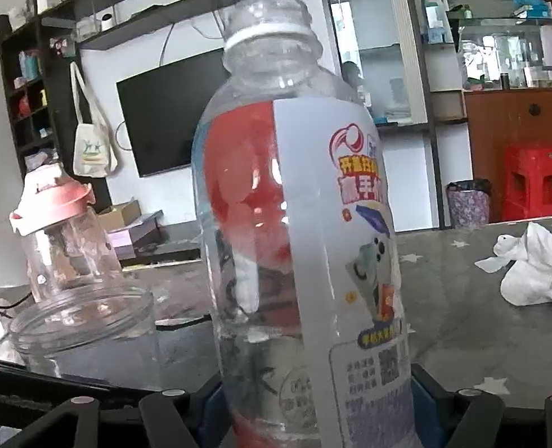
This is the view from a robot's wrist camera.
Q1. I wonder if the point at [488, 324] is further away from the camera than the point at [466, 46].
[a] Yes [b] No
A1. b

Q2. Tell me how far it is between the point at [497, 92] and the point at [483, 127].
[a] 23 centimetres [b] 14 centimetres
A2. a

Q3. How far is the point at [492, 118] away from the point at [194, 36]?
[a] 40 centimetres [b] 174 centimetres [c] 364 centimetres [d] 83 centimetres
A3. b

